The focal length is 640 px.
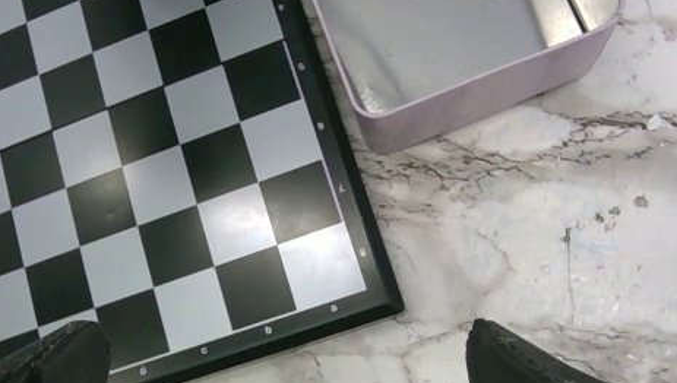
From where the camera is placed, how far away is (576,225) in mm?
292

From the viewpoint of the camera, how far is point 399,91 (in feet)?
1.035

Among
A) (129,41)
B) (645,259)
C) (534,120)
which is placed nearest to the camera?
(645,259)

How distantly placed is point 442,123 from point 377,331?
9.9 centimetres

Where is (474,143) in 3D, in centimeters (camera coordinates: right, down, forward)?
(6.4, -2.2, 30.8)

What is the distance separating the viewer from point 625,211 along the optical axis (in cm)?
29.1

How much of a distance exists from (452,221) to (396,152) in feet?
0.140

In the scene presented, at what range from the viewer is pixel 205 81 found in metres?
0.317

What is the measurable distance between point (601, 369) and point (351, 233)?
0.408ft

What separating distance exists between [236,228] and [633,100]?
0.632 feet

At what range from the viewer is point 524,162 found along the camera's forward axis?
302 millimetres

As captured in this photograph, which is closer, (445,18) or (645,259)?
(645,259)

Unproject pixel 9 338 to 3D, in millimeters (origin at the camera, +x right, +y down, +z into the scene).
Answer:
(-163, 72, 299)

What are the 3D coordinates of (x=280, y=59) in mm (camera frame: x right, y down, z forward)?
(-29, -63, 314)

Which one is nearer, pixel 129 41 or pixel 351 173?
pixel 351 173

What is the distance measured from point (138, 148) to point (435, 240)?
5.96 inches

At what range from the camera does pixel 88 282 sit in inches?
11.82

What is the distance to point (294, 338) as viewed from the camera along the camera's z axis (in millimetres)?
281

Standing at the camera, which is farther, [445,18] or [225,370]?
[445,18]

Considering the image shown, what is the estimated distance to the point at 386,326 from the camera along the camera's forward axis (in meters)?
0.293

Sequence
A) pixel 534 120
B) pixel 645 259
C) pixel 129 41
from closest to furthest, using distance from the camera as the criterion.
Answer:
pixel 645 259 → pixel 534 120 → pixel 129 41

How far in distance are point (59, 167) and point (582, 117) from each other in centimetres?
25.5

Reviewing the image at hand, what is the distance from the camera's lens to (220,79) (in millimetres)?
316
